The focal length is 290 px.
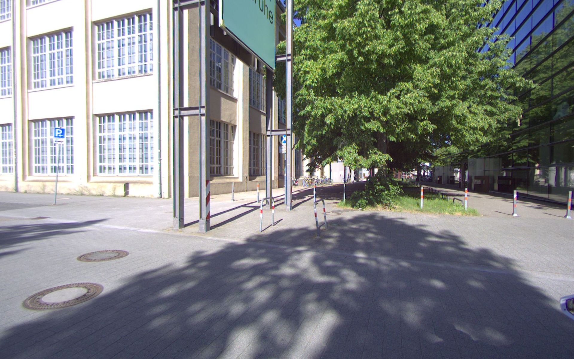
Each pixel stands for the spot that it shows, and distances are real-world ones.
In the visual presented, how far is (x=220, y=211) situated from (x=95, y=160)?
39.5 ft

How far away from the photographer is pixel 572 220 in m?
9.18

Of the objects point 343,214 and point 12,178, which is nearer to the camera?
point 343,214

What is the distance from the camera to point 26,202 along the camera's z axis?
41.2 feet

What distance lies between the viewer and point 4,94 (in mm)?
20945

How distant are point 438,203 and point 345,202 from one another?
439 cm

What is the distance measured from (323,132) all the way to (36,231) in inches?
427

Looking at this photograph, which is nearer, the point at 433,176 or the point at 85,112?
the point at 85,112

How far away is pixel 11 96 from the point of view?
1939cm

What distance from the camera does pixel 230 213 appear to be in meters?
10.3

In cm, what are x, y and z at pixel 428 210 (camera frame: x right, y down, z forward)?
(531, 107, 1124)

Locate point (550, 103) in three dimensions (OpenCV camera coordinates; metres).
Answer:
(23.77, -6.78, 26.76)

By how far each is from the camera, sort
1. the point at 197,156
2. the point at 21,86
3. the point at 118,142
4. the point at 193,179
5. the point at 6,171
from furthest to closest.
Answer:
the point at 6,171, the point at 21,86, the point at 118,142, the point at 193,179, the point at 197,156

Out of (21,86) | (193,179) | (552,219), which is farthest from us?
(21,86)

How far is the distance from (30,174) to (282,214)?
1946 cm

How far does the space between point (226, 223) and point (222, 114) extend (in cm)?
1279

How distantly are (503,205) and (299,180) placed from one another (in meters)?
25.0

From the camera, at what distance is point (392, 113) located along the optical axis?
9113 millimetres

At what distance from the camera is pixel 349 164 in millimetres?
9943

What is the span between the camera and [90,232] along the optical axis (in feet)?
22.5

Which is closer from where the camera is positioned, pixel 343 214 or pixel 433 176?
pixel 343 214

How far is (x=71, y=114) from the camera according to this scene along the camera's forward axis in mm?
18407

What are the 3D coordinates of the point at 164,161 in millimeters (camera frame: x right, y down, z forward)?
(-6515, -998, 15429)
